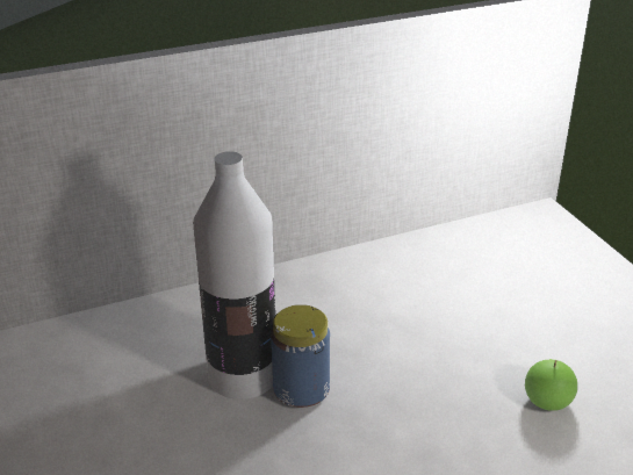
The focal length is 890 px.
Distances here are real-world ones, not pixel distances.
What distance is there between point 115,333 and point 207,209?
315mm

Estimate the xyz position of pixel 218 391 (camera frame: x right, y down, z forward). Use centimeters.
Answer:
(-12.0, 19.0, 109.8)

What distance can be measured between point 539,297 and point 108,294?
23.78 inches

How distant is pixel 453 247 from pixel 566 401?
0.373 meters

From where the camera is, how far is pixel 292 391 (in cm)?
105.9

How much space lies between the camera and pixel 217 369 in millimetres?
1076

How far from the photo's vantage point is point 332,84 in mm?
1205

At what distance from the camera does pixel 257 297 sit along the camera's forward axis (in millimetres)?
1015

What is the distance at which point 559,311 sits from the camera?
48.45 inches

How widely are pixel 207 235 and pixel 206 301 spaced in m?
0.096

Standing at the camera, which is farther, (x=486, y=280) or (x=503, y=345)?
(x=486, y=280)

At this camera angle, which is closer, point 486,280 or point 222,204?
point 222,204

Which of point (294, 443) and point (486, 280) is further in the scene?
point (486, 280)

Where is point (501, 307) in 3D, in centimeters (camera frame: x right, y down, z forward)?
(25.8, 9.7, 124.0)

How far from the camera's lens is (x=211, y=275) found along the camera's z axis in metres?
0.995

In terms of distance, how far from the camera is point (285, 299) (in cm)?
125.8

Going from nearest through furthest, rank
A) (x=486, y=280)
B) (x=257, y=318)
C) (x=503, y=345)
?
1. (x=257, y=318)
2. (x=503, y=345)
3. (x=486, y=280)

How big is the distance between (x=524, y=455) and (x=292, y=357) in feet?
0.946

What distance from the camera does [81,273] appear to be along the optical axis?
47.50 inches

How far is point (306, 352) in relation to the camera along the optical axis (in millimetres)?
1024

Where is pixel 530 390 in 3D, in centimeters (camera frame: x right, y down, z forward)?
(25.4, 18.2, 105.6)

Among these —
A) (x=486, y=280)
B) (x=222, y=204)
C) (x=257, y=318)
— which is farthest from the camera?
(x=486, y=280)

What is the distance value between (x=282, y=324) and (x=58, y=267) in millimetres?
345
